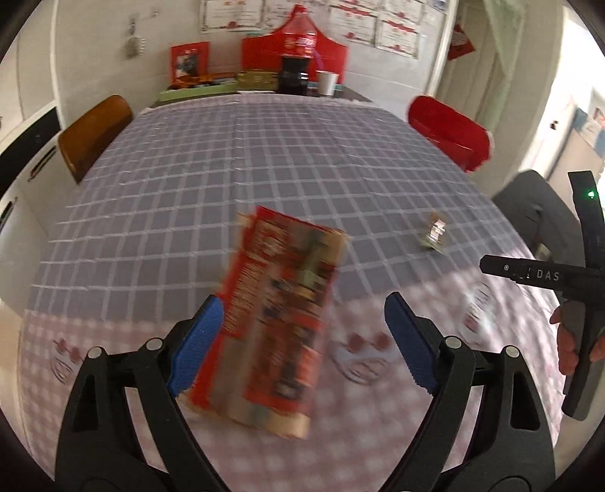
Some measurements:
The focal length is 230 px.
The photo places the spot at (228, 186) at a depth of 30.4 centimeters.
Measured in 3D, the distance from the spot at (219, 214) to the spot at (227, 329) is 14.9 centimeters.
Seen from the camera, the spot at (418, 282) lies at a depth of 23.1 centimeters.
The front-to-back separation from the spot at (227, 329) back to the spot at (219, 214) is 10.8 centimeters.
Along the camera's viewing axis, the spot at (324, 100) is 63.7 centimeters out.
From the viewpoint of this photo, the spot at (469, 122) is 69.1 centimeters away.
